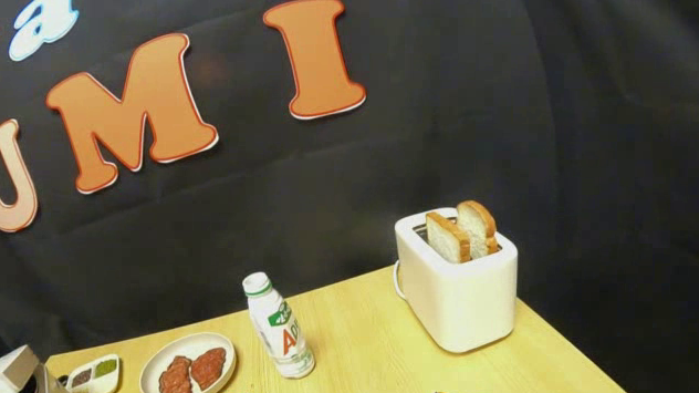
Tell me how far it is between the small bottle near [279, 339] and the surface at [517, 70]. Report lengths in millimeters.
Answer:
839 mm
what's the real distance the white toaster near [456, 289] to the little sauce dish near [96, 378]
Report lengths in millimeters.
Answer:
735 mm
What's the depth of the white toaster near [456, 289] in this frame in millimeters?
Answer:
401 mm
